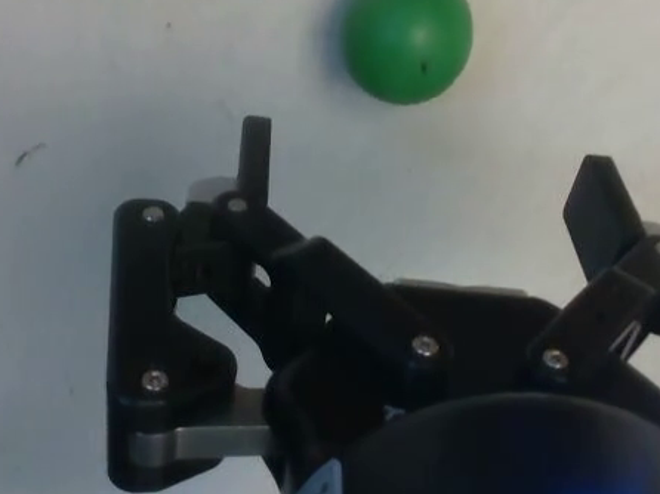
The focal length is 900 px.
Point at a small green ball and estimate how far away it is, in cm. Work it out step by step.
Location: (407, 22)
Opposite edges: (344, 33), (471, 33)
Size in pixels = 471 - 344 = 127 px
True size ≈ 4.0 cm
Distance = focal length * true size / size in pixels = 900 * 4.0 / 127 = 28.3 cm
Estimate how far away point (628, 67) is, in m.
0.324
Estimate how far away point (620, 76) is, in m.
0.326
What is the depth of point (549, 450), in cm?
11.5
